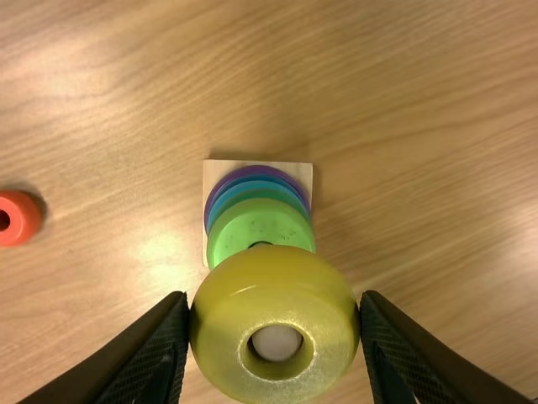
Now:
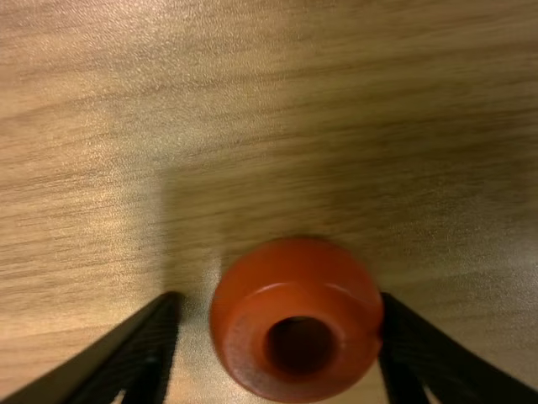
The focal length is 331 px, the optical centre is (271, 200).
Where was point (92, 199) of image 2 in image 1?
out of view
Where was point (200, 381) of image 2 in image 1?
out of view
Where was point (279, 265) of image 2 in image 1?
moved
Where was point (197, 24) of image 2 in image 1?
out of view
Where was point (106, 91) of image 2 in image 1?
out of view
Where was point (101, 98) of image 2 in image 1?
out of view
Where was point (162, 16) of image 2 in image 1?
out of view
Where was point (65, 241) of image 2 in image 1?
out of view
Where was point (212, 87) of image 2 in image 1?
out of view
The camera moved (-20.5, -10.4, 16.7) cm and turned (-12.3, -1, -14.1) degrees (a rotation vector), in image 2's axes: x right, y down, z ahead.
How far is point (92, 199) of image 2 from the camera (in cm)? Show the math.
Match in image 1: out of view, so can't triangulate
Depth ≈ 8.2 cm
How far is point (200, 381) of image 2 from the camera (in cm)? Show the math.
Match in image 1: out of view, so can't triangulate
Depth ≈ 10.6 cm
